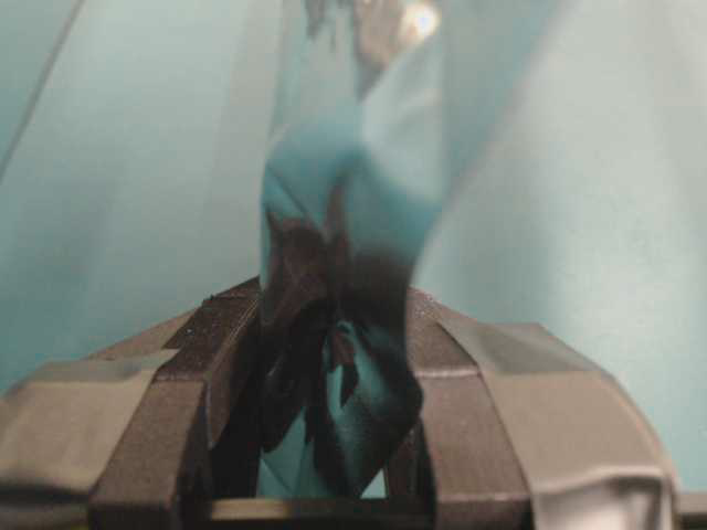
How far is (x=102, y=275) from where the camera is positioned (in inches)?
6.98

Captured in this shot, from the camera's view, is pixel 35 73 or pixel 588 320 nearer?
pixel 588 320

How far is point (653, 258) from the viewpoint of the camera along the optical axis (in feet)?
0.584

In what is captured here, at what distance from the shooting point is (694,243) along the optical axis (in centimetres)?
18.0

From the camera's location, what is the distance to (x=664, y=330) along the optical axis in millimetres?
166

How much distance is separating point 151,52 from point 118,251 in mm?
77

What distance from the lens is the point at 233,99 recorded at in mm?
211

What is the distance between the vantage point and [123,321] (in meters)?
0.169

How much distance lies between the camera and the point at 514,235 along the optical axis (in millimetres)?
182

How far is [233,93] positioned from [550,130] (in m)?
0.094

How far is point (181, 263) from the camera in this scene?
7.04 inches

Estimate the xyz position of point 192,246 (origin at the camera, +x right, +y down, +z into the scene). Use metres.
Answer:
(-0.038, -0.004, 0.181)

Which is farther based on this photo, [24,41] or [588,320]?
[24,41]

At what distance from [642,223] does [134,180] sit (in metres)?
0.137

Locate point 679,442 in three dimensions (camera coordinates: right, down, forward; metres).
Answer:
(0.073, 0.039, 0.151)

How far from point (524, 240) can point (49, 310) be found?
0.394ft

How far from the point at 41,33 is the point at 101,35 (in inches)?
0.79

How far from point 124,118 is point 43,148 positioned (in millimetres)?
24

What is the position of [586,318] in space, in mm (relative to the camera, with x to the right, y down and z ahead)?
(59, 14, 168)

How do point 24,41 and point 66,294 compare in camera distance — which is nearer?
point 66,294

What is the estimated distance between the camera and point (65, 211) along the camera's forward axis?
189 millimetres
